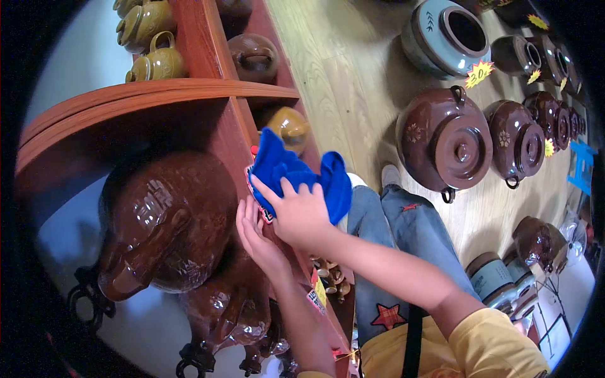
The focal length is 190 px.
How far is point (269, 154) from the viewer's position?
0.366 meters

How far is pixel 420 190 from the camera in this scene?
836 millimetres

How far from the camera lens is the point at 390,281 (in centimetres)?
22.9

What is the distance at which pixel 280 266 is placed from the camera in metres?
0.282

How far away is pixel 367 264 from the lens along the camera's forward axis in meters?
0.237

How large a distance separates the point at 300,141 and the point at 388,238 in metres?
0.462

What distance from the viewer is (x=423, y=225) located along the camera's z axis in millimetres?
522

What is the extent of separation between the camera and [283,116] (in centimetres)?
60.9

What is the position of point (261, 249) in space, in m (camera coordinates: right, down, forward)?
(-0.073, 0.075, 0.278)

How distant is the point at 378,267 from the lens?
235 millimetres

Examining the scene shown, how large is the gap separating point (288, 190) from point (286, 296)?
0.576ft

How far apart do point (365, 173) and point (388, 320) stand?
0.621 meters

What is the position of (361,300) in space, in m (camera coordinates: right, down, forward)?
(0.137, 0.271, 0.455)

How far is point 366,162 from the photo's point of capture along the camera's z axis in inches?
31.91

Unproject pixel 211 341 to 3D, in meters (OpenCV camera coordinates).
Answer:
(-0.206, 0.295, 0.282)
